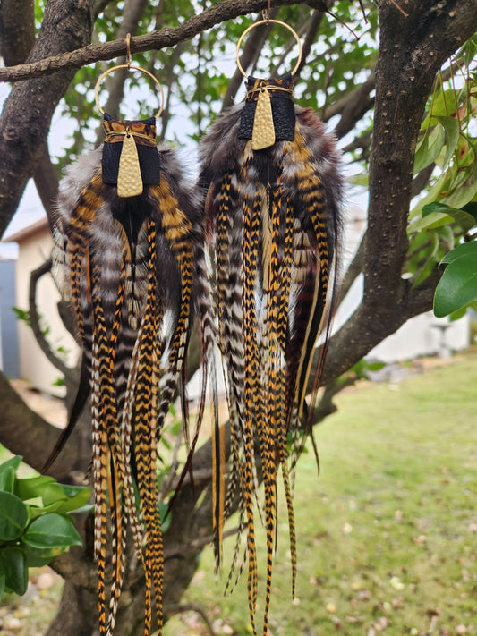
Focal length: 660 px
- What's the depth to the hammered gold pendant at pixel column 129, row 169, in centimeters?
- about 31.7 cm
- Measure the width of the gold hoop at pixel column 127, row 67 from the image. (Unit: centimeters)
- about 3.1 cm
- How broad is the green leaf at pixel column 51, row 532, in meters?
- about 0.019 m
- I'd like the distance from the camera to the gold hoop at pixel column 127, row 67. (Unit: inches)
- about 12.6 in
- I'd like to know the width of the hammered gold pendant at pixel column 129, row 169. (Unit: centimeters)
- about 1.0 cm
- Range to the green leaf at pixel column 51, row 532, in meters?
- about 0.368 m
